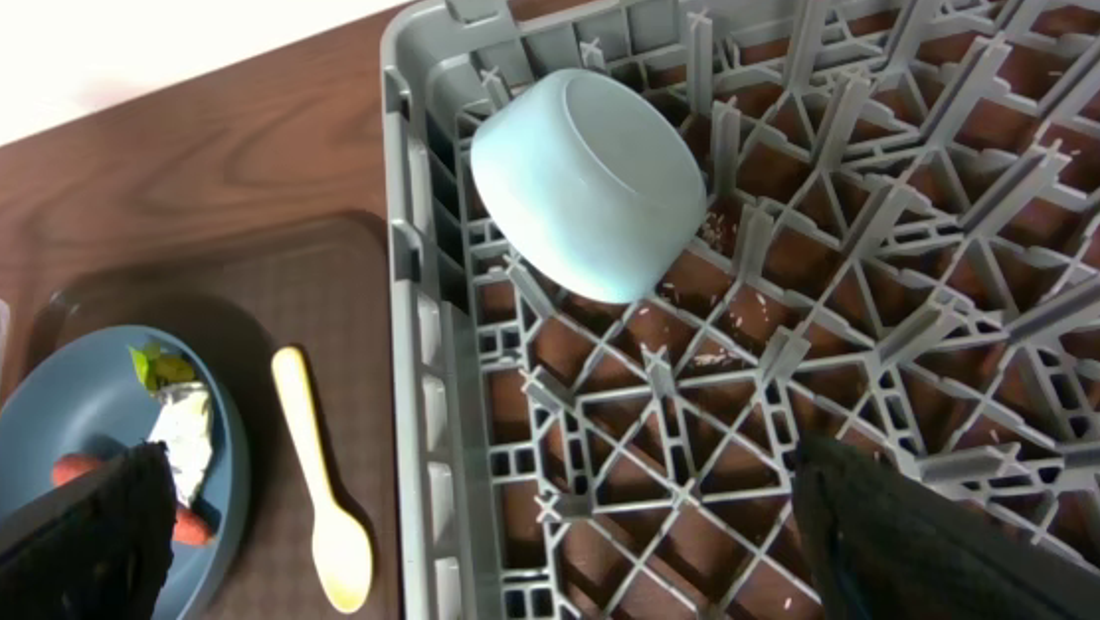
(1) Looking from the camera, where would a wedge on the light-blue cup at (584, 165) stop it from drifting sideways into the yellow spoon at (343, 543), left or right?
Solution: Left
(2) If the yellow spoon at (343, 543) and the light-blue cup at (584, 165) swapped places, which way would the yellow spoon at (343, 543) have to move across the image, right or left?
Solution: Right
